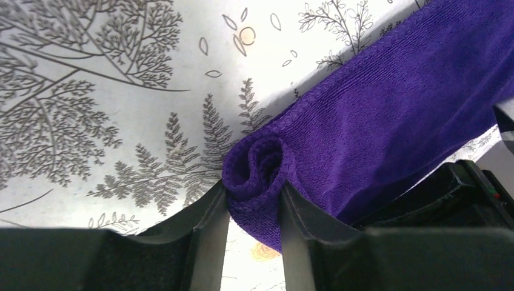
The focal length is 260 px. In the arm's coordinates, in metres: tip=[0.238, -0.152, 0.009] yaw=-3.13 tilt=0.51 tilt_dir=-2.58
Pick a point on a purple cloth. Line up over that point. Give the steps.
Purple cloth: pixel (377, 124)
Going straight down, the gripper lands at: (253, 182)
Offset right in the picture: about 0.085 m
Offset up in the picture: about 0.019 m
Picture right, in the arm's axes = (cos(yaw), sin(yaw)) = (cos(-3.13), sin(-3.13)) = (-1.000, -0.012)
Picture up, in the arm's axes = (-sin(yaw), cos(yaw)) = (0.012, -1.000)
Move = offset right * picture right + offset up * picture up = 0.085 * (-1.000, -0.012) + 0.019 * (0.012, -1.000) = (-0.085, -0.020) m
Goal = tip + move = (0.238, -0.152) + (-0.085, -0.020) = (0.153, -0.172) m
Distance to move = sqrt((-0.085)^2 + (-0.020)^2) = 0.087 m
Lined up already (within 0.02 m)? 0.087 >= 0.02, so no
